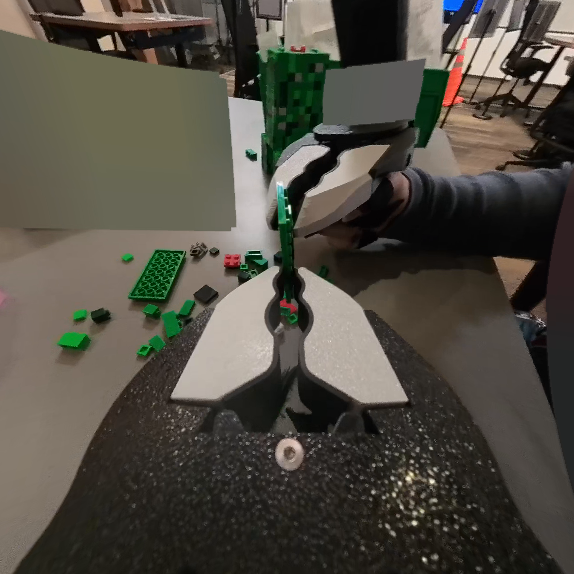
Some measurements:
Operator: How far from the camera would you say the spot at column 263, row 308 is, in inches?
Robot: 3.7in
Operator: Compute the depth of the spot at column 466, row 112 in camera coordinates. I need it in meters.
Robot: 3.514m
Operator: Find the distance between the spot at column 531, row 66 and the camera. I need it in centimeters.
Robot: 300.7cm
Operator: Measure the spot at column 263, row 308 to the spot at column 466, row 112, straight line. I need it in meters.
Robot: 5.017m
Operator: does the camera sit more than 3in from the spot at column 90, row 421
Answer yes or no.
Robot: yes
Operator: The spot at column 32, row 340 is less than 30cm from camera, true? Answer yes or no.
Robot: yes
